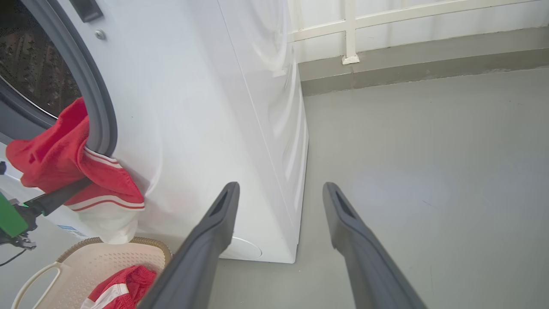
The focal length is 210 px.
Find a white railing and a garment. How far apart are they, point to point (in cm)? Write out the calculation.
White railing: at (353, 22), depth ≈ 79.0 cm
Garment: at (54, 159), depth ≈ 26.3 cm
Difference across the image ≈ 77.8 cm
Depth difference = 79.0 - 26.3 = 52.7 cm
Total distance = √(difference across the image² + depth difference²) = √(77.8² + 52.7²) = 94.0 cm
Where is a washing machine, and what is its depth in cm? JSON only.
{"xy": [178, 67], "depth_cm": 16.4}
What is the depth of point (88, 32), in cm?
17.5
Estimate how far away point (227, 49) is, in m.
0.18
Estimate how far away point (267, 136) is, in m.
0.28
